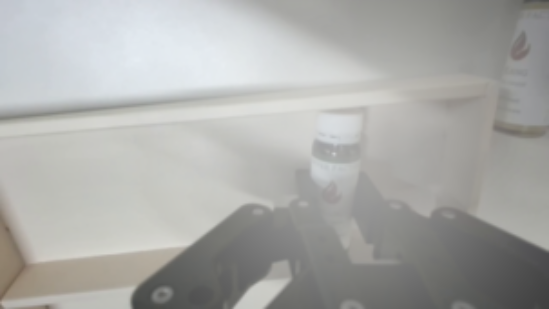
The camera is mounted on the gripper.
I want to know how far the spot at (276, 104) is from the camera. The camera is 14.0 cm from the spot at (276, 104).
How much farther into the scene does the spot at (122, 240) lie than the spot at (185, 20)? It's 4.1 cm deeper.
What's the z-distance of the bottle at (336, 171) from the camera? The bottle at (336, 171) sits about 14.5 cm away.
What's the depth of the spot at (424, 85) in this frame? I'd estimate 13.9 cm.
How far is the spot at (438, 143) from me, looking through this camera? Around 16.8 cm.
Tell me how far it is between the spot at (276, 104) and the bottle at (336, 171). It comes to 4.1 cm.
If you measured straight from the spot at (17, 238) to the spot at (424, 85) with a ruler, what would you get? Straight line: 23.1 cm.
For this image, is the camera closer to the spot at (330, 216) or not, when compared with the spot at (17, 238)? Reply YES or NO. YES.
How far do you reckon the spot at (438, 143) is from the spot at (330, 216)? Estimated: 7.2 cm.
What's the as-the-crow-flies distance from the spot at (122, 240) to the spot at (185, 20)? Looks like 12.8 cm.
